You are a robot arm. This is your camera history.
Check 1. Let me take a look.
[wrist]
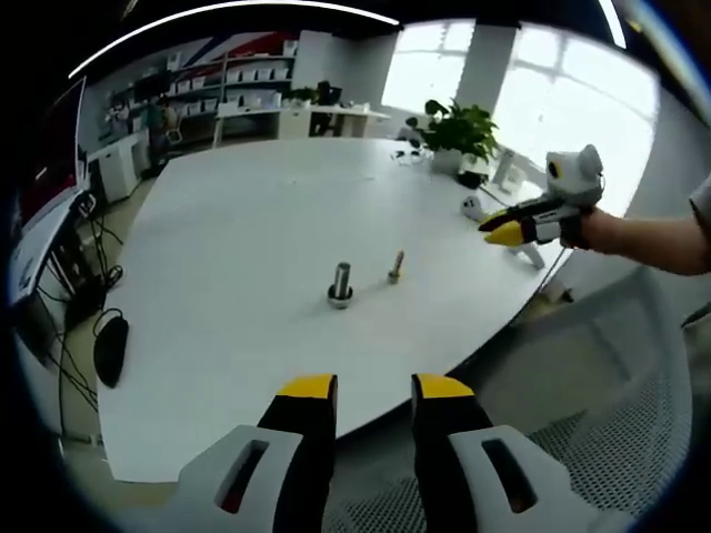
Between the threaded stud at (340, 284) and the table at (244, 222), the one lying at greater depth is the table.
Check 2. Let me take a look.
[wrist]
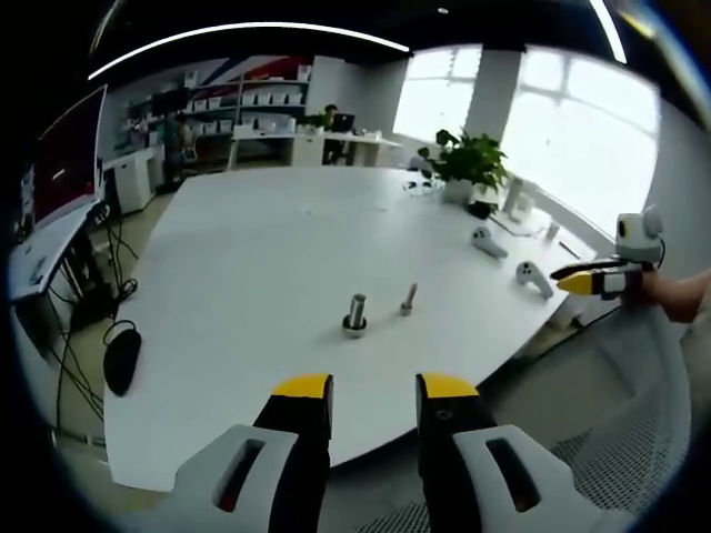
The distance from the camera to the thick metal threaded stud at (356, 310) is 0.311 metres.
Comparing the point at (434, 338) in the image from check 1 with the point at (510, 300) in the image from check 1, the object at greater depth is the point at (510, 300) in the image from check 1.
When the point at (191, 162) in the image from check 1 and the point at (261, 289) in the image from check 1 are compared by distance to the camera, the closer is the point at (261, 289) in the image from check 1.
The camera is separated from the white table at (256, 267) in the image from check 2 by 0.422 metres.
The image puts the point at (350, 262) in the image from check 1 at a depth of 0.408 metres.
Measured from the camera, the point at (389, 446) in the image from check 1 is 0.209 metres away.
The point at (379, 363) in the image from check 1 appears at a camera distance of 0.280 metres.
